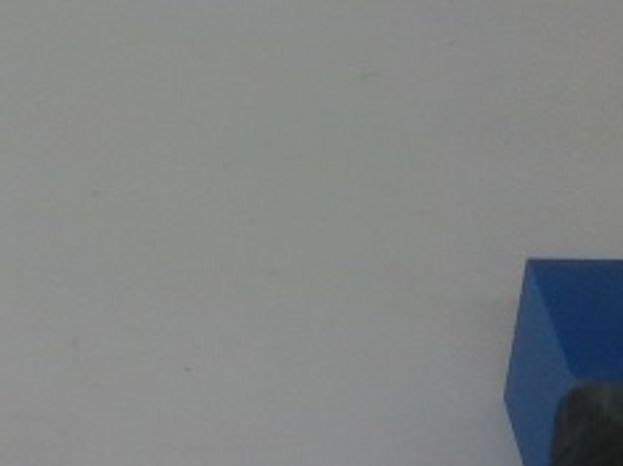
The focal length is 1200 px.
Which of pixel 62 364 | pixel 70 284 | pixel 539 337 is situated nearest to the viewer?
pixel 539 337

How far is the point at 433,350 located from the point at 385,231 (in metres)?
0.065

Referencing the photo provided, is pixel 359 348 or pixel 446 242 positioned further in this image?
pixel 446 242

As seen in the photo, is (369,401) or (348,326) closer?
(369,401)

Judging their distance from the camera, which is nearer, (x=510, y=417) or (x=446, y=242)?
(x=510, y=417)

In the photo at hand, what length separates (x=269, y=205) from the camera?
450mm

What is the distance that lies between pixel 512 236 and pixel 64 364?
167mm

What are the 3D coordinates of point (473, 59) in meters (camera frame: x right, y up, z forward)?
(0.072, 0.078, 0.552)

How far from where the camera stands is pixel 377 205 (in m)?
0.452

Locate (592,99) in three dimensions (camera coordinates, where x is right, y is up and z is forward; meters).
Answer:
(0.117, 0.057, 0.524)

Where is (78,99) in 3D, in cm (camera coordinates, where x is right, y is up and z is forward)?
(-10.1, 5.8, 51.3)

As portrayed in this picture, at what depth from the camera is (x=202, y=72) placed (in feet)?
1.761

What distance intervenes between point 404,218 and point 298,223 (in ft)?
0.127

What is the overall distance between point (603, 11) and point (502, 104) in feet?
0.361

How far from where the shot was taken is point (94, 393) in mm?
363

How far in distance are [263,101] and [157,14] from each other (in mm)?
105

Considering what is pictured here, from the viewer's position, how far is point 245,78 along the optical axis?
0.533m

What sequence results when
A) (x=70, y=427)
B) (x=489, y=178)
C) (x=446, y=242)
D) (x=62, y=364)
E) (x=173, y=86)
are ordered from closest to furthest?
(x=70, y=427)
(x=62, y=364)
(x=446, y=242)
(x=489, y=178)
(x=173, y=86)

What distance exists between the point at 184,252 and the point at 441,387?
105 mm

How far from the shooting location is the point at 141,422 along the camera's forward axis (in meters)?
0.353

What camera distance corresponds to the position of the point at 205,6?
0.595 meters

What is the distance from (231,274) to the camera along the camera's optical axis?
0.414m

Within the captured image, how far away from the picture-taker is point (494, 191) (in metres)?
0.463
